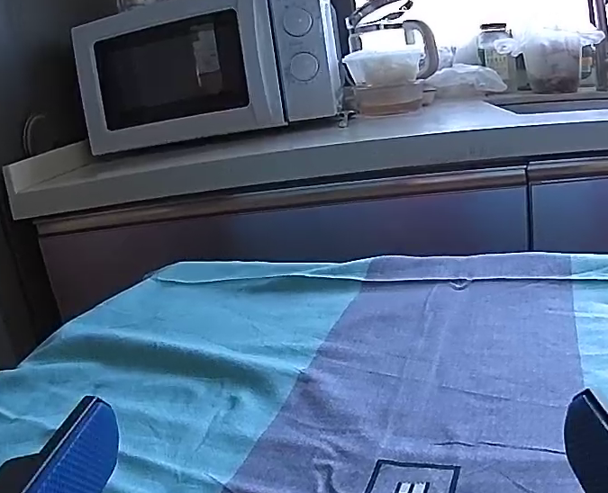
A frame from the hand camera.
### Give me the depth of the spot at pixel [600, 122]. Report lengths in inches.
Estimated at 25 inches.

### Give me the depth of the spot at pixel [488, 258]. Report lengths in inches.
Estimated at 17 inches.

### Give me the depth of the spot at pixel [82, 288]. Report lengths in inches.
Estimated at 32 inches.

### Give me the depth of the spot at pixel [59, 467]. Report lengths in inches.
Estimated at 3 inches.

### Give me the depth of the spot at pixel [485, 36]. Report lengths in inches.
Estimated at 46 inches.

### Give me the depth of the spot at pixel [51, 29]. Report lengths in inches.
Estimated at 37 inches.

